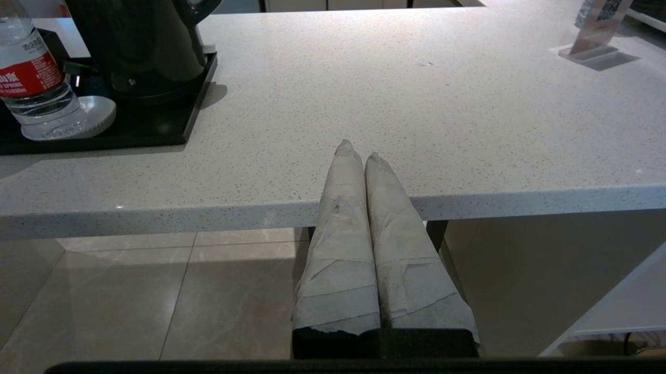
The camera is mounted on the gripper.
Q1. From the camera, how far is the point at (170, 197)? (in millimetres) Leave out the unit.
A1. 331

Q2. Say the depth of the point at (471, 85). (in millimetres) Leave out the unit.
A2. 481

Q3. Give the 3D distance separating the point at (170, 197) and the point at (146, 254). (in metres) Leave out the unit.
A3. 1.102

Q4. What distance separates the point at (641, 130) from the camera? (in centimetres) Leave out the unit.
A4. 40.8

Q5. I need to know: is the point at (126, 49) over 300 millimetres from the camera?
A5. yes

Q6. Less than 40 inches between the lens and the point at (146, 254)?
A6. no

